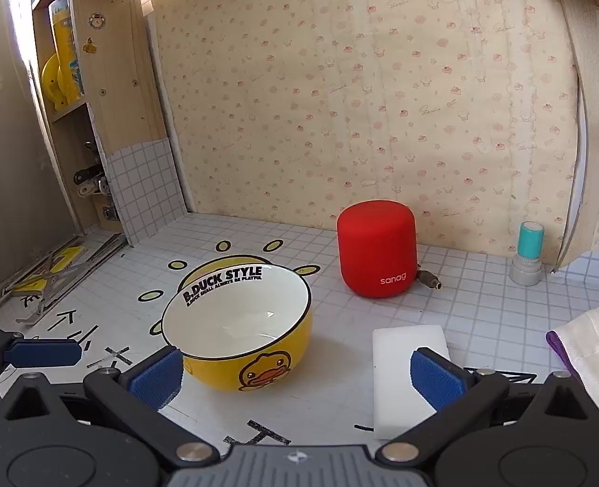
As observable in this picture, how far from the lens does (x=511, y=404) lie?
0.067 m

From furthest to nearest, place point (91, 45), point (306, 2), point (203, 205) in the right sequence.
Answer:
point (203, 205) → point (91, 45) → point (306, 2)

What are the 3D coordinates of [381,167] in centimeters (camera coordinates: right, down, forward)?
(9.8, -9.2, 41.0)

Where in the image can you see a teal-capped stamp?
(528, 254)

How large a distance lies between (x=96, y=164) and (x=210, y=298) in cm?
49.6

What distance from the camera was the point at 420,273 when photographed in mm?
345

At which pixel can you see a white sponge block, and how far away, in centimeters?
(393, 379), 23.8 centimeters

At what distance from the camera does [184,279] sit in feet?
1.407

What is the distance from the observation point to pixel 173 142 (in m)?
0.581

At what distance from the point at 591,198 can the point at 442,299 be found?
19.8 cm

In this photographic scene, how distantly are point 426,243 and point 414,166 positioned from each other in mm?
103

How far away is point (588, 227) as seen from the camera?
10.94 inches

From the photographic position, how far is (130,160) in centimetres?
51.9

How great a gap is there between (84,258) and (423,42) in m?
0.606

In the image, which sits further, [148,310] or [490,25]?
[148,310]

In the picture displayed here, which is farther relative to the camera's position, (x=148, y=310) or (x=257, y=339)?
(x=148, y=310)

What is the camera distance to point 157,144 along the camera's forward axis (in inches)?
22.00

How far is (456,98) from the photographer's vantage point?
321mm

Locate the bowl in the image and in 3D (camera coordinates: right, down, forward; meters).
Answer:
(242, 329), at (-0.051, 0.076, 0.302)

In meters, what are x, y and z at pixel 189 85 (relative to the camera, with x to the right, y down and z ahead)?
(-0.171, -0.249, 0.492)
